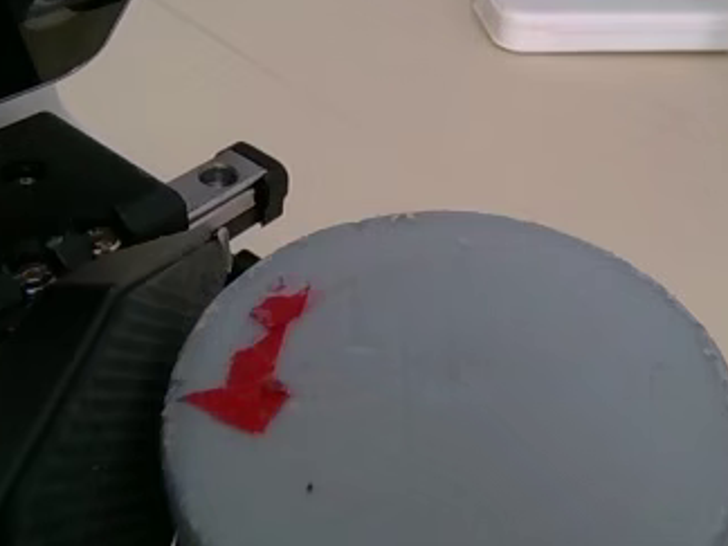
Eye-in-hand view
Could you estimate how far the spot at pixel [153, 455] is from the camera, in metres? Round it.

0.08 metres

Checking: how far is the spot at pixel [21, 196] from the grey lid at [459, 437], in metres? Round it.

0.09 metres

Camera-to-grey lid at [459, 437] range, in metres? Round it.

0.07 metres

